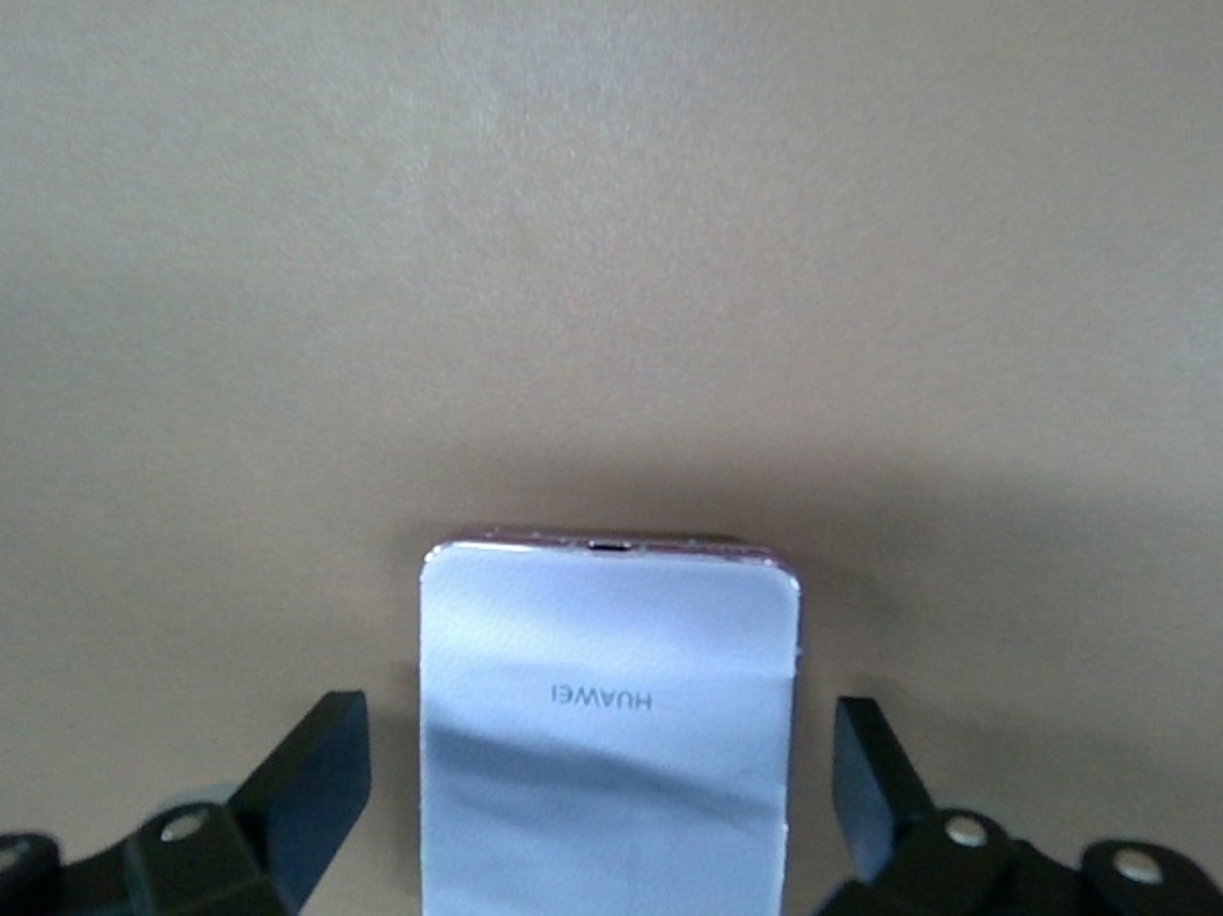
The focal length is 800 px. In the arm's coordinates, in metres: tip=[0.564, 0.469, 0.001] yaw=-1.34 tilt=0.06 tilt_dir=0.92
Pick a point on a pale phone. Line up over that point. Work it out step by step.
Pale phone: at (607, 679)
Where the gripper would land: (608, 715)
Gap right in the image ≈ 0.001 m
Gap up in the image ≈ 0.014 m
Image right, in the arm's axes = (cos(yaw), sin(yaw)) = (cos(-1.34), sin(-1.34)) = (0.229, -0.973)
Image up, in the arm's axes = (-sin(yaw), cos(yaw)) = (0.973, 0.229)
Move = gap right × image right + gap up × image up = 0.001 × (0.229, -0.973) + 0.014 × (0.973, 0.229) = (0.014, 0.002) m
New position = tip + move = (0.564, 0.469) + (0.014, 0.002) = (0.578, 0.471) m
Length of the move = √(0.014² + 0.002²) = 0.014 m
Lined up before the move (within 0.02 m)? 0.014 < 0.02, so yes
